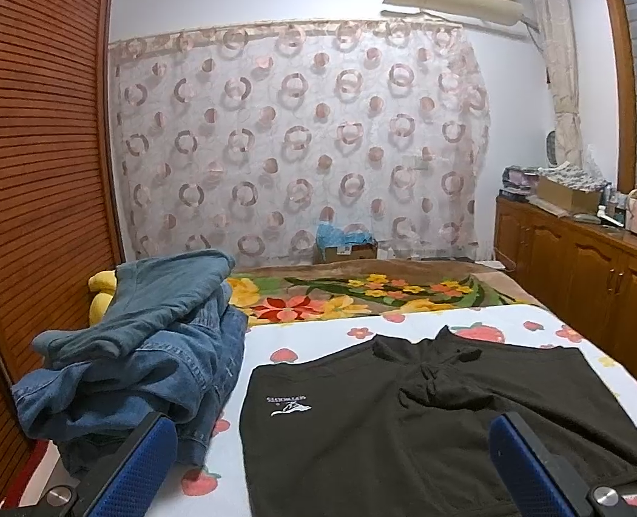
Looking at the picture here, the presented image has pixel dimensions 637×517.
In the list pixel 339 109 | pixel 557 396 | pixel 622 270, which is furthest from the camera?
pixel 339 109

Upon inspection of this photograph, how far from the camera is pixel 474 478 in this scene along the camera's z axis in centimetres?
25.2

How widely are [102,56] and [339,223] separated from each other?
5.192 ft

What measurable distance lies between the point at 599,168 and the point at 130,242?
2.84 metres

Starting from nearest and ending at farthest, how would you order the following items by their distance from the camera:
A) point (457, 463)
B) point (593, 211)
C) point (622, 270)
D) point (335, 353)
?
point (457, 463) → point (335, 353) → point (622, 270) → point (593, 211)

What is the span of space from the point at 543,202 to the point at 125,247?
8.204ft

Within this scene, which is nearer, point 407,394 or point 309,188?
point 407,394

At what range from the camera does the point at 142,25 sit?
6.053 ft

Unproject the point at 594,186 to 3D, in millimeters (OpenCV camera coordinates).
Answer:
(1410, -432, 1547)

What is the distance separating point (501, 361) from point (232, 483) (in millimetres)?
344

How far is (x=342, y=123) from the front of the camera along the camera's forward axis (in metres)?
2.09

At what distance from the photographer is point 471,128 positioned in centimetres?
207.7

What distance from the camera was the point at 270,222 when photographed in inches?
87.19

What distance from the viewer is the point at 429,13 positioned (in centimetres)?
190.8

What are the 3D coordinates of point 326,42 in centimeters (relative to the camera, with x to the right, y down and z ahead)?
(3.2, -128.1, 195.5)

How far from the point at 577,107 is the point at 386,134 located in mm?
1194

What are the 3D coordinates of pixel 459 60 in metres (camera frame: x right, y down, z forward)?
(0.836, -1.250, 1.973)

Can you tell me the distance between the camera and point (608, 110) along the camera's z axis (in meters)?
1.50

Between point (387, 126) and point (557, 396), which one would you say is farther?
point (387, 126)

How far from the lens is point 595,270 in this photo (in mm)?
1353

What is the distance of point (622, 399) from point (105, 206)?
1454 mm

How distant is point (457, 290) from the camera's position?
1.36 meters

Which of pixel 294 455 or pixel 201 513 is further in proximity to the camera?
pixel 294 455
